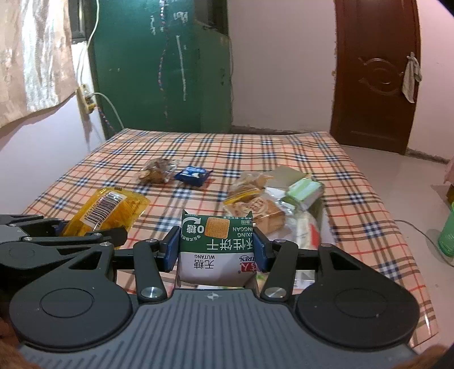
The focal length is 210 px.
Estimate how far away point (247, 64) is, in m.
1.440
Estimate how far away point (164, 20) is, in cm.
70.1
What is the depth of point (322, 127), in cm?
158.3
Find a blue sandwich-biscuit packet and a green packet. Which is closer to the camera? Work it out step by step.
Blue sandwich-biscuit packet: at (194, 176), depth ≈ 46.5 cm
Green packet: at (216, 246), depth ≈ 12.2 cm
Depths: 12.2 < 46.5
Answer: green packet
